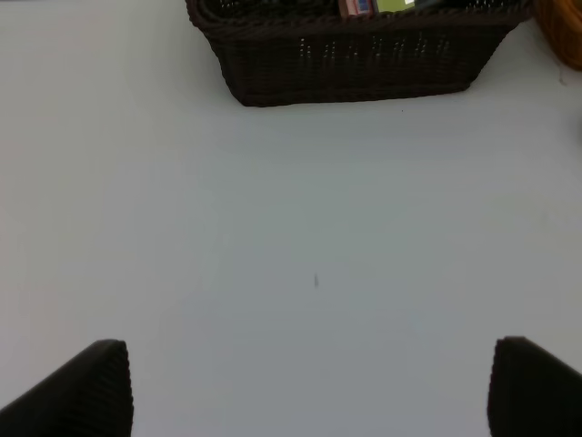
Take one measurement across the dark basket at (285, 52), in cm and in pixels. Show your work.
Real size ≈ 24.1 cm
Edges: (215, 53), (492, 53)
Apparent size = 492 − 215 = 277 px
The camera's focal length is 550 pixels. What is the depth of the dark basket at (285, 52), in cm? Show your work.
Distance from the camera = focal length × real size ÷ apparent size = 550 × 24.1 ÷ 277 = 47.9 cm
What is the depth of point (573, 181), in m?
0.466
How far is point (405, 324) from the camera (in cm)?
39.3
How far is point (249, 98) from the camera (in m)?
0.514
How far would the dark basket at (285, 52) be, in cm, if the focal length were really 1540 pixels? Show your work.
Distance from the camera = focal length × real size ÷ apparent size = 1540 × 24.1 ÷ 277 = 134.0 cm
